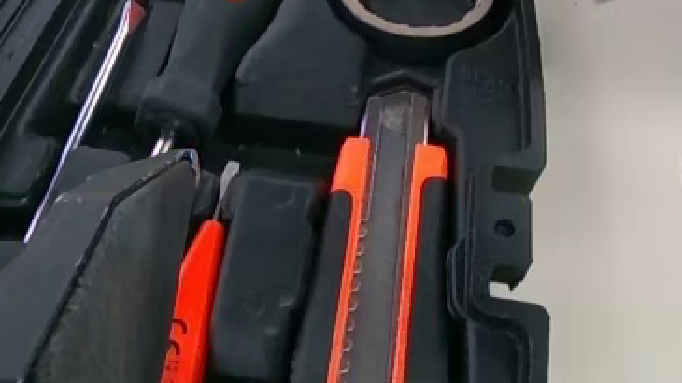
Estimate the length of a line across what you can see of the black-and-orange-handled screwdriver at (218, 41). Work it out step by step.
Real size ≈ 2.1 cm
Edge pixels: (179, 22), (243, 53)
Size in the image = √((243 − 179)² + (53 − 22)²) = 71 px
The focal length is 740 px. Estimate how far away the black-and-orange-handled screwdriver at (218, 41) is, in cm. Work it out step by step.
Depth = focal length × real size ÷ size in the image = 740 × 2.1 ÷ 71 = 21.9 cm
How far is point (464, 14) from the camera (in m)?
0.228
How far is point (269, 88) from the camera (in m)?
0.202
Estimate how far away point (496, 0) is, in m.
0.228
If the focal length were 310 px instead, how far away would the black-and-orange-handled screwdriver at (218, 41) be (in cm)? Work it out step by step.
Depth = focal length × real size ÷ size in the image = 310 × 2.1 ÷ 71 = 9.2 cm
